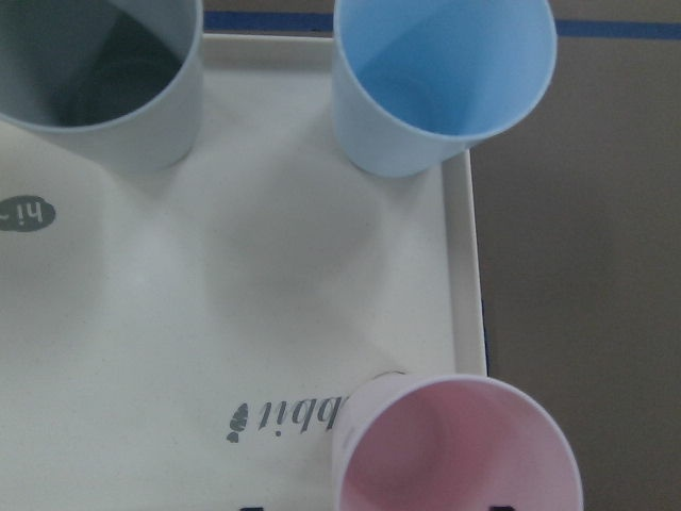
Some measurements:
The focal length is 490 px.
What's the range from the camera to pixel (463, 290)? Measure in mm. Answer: 235 mm
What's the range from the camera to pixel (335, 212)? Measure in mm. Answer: 234 mm
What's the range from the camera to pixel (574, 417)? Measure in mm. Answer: 243 mm
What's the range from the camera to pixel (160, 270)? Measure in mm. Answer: 222 mm
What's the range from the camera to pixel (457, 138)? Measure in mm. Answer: 158 mm
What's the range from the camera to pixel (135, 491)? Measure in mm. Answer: 210 mm
